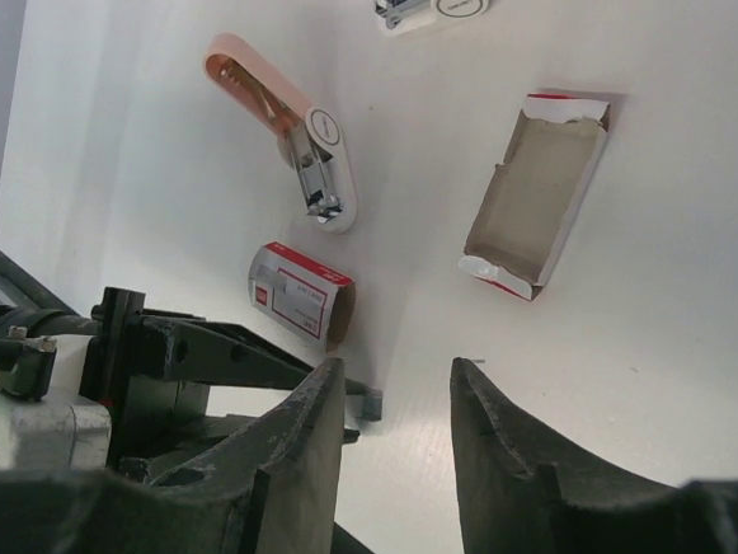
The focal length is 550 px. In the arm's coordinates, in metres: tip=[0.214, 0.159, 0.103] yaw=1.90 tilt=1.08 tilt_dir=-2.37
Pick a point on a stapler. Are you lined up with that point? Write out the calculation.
Stapler: at (247, 76)
Going straight down, the gripper lands at: (546, 351)
Error right in the picture ~ -0.129 m
Error up in the picture ~ 0.132 m
Picture right, in the arm's axes = (cos(yaw), sin(yaw)) = (cos(1.90), sin(1.90)) = (-0.323, 0.946)
Picture up, in the arm's axes = (-sin(yaw), cos(yaw)) = (-0.946, -0.323)
Move = error right * picture right + error up * picture up = -0.129 * (-0.323, 0.946) + 0.132 * (-0.946, -0.323) = (-0.083, -0.165) m
Goal = tip + move = (0.214, 0.159) + (-0.083, -0.165) = (0.131, -0.006) m
Length of the move = sqrt((-0.083)**2 + (-0.165)**2) = 0.185 m
Lined up (within 0.02 m)? 0.185 >= 0.02, so no
